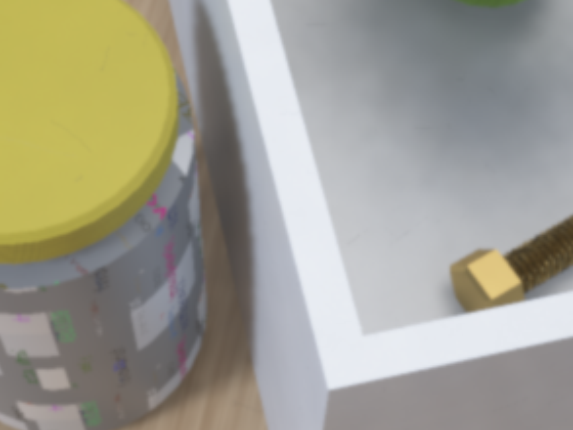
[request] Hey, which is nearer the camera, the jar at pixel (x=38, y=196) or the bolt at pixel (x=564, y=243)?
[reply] Going with the jar.
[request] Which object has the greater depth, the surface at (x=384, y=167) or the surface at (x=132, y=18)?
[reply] The surface at (x=384, y=167) is deeper.
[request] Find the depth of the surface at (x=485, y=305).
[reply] Looks like 17.5 inches.
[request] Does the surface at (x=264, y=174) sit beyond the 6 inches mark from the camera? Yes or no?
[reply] yes
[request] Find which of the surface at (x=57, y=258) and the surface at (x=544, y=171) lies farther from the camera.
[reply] The surface at (x=544, y=171) is farther.
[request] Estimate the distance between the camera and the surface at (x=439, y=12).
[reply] Roughly 20.7 inches from the viewpoint.
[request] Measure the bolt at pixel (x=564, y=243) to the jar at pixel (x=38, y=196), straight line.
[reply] 8.2 inches or so.
